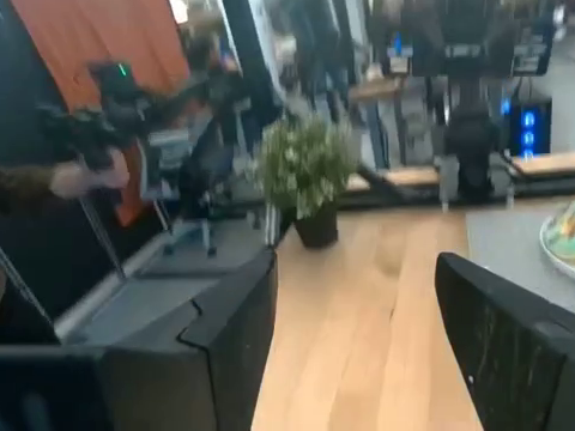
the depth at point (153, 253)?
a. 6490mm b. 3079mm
b.
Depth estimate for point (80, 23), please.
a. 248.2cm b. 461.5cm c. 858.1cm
a.
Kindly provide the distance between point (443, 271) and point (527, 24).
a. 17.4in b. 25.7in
a.
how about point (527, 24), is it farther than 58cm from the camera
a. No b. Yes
a.
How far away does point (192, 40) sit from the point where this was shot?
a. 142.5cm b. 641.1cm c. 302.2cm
c.
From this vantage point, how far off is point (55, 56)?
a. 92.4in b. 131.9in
a.
